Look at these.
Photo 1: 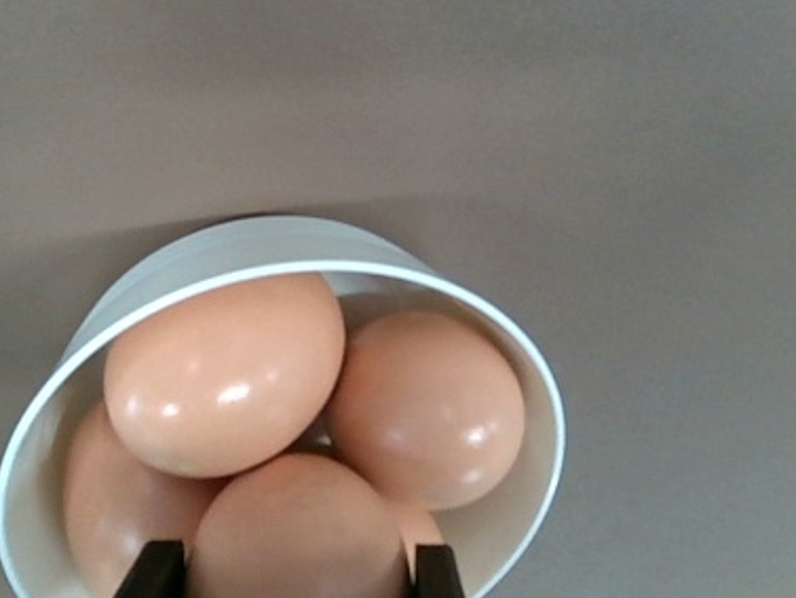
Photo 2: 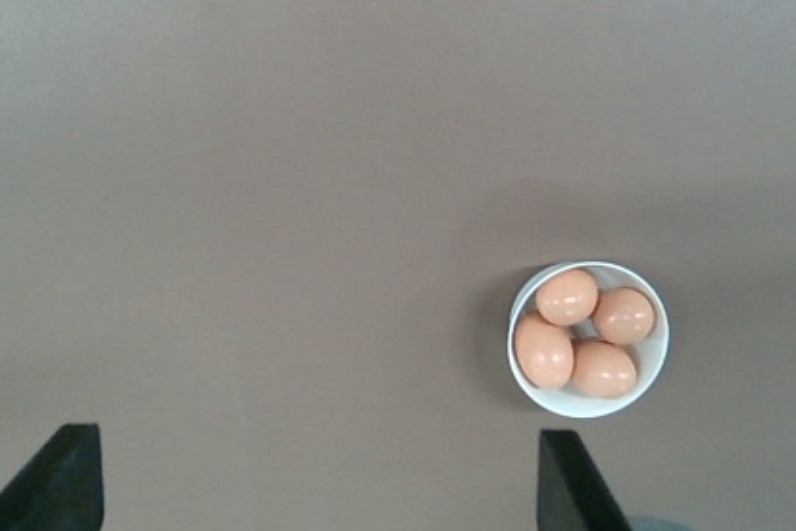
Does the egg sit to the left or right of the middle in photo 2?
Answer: right
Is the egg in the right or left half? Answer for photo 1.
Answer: left
